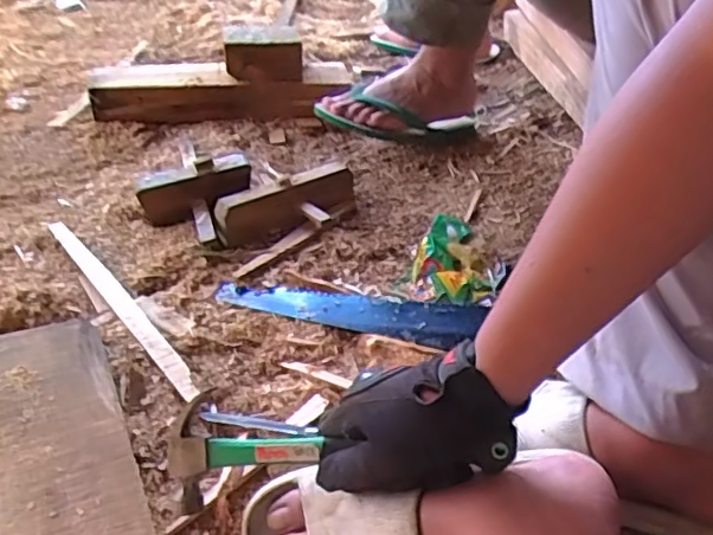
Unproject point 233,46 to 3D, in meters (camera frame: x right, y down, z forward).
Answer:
(-0.201, -0.363, 1.099)

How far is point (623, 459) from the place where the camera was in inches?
21.52

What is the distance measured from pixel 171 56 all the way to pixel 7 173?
1.466 feet

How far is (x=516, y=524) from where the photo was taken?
43.1 centimetres

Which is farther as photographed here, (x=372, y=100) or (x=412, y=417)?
(x=372, y=100)

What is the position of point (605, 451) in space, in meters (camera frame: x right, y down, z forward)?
(0.205, 0.151, 0.550)

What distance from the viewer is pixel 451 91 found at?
3.298 ft

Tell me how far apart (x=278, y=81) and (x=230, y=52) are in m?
0.117

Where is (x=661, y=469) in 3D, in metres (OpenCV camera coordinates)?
(0.245, 0.163, 0.538)

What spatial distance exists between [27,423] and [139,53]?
905mm

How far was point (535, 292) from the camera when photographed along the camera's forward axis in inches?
16.34

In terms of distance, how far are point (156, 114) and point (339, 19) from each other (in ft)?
1.927

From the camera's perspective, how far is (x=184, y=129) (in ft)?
3.407

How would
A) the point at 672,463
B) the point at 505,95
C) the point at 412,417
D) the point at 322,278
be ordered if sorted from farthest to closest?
the point at 505,95 → the point at 322,278 → the point at 672,463 → the point at 412,417

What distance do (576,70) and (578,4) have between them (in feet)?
0.430

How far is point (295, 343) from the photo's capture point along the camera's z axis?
72.0 centimetres

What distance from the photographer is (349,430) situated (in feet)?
1.536

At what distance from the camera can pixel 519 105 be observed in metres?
1.136

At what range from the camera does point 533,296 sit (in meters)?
0.416

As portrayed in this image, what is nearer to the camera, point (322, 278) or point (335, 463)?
point (335, 463)

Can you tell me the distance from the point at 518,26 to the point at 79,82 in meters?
0.801

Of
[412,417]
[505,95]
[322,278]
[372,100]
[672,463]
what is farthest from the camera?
[505,95]

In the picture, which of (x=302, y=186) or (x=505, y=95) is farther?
(x=505, y=95)
